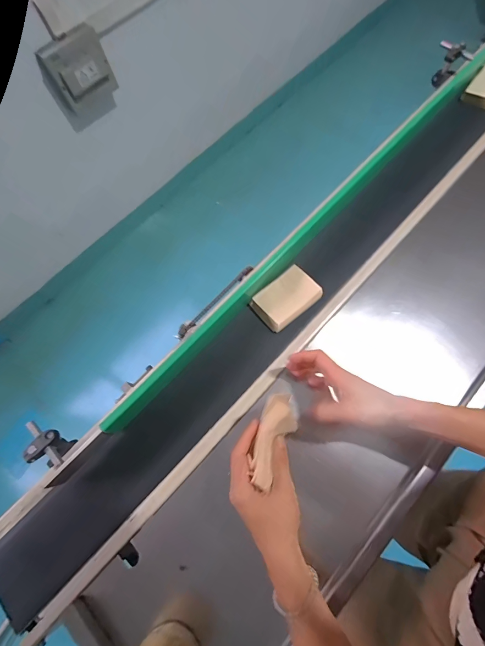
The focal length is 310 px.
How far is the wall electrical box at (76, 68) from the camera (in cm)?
103.8
